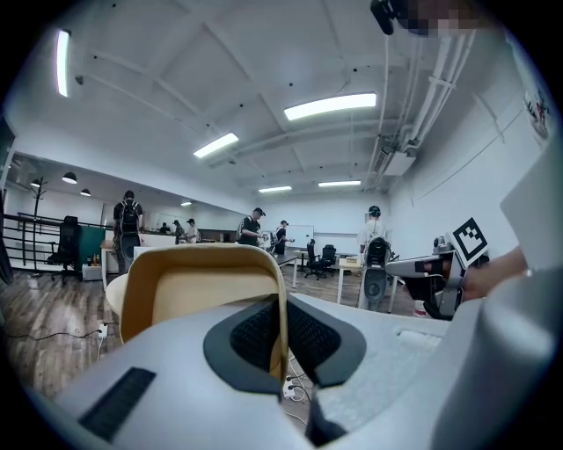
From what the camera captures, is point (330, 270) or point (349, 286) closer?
point (349, 286)

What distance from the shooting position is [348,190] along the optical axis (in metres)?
4.82

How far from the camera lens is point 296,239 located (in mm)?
5429

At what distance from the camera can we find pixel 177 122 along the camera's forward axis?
2.32 metres

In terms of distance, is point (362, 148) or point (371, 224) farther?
point (362, 148)

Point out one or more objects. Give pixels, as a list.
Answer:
- container (202,290)

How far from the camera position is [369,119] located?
1996 mm

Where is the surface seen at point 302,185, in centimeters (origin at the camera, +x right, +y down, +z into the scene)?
(89.2, -163.7, 523.3)

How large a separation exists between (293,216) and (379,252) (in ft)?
13.93

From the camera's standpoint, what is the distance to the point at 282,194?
595.2 cm

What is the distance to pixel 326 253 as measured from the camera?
483.5cm

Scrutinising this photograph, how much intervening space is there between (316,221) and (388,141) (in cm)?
367.5

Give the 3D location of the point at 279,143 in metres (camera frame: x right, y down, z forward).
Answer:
(-0.023, -2.109, 3.078)

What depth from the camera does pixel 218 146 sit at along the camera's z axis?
2.29m

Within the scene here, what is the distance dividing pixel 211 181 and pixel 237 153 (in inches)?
57.96

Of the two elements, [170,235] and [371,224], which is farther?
[170,235]

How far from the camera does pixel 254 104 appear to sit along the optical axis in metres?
2.13

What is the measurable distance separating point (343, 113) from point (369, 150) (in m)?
1.41
